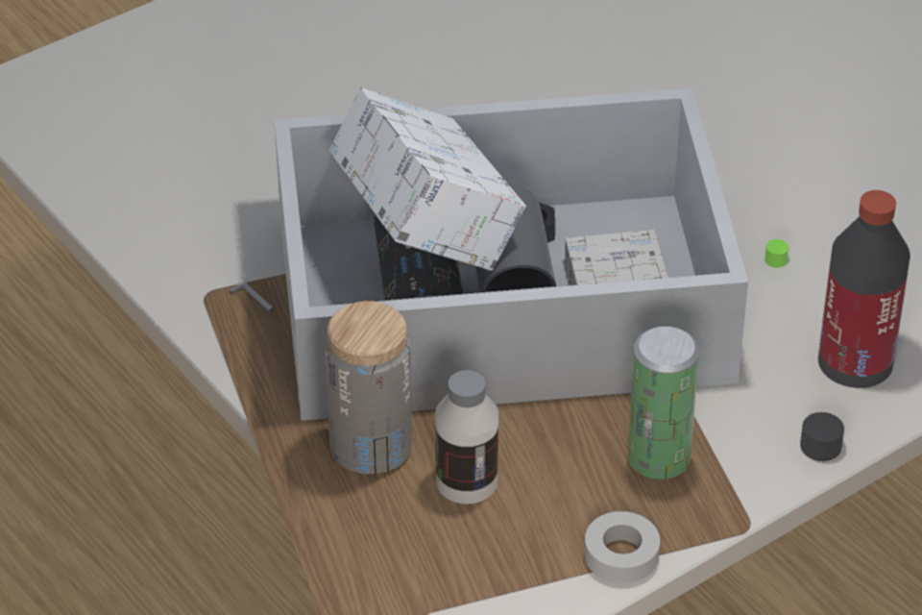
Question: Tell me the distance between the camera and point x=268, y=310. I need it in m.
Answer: 2.37 m

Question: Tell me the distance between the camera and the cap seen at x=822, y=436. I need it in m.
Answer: 2.22 m

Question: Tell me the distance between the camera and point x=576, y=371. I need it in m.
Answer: 2.27 m

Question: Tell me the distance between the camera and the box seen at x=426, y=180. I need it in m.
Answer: 2.19 m

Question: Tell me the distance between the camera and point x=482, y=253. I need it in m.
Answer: 2.25 m

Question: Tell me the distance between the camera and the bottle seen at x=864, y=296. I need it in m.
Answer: 2.22 m

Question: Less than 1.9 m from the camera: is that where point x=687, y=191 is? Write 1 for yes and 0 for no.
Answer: 0

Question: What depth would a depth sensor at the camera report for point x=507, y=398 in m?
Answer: 2.28 m

